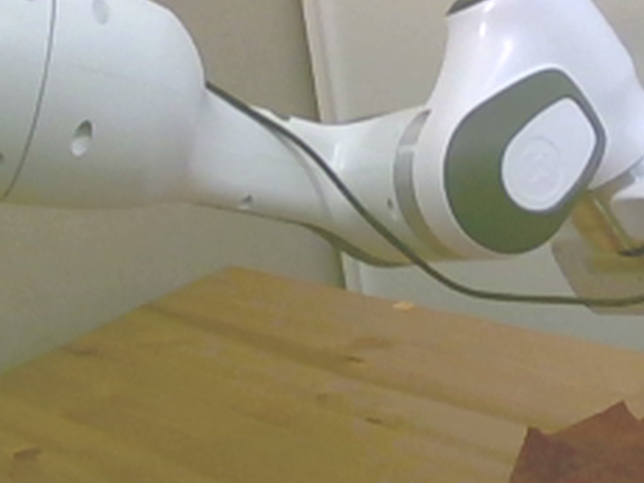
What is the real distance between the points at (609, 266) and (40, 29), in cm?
42.3
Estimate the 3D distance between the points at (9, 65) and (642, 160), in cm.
36.1
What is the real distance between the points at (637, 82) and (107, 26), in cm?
32.3
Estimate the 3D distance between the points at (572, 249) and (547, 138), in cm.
18.2
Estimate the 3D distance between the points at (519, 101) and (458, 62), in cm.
4.8
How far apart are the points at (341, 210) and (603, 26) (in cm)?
18.8
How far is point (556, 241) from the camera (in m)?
0.75
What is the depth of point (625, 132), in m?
0.63
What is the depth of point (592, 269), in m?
0.74
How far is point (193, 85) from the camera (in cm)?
49.2
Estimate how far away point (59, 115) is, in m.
0.44
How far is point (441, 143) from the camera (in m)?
0.57
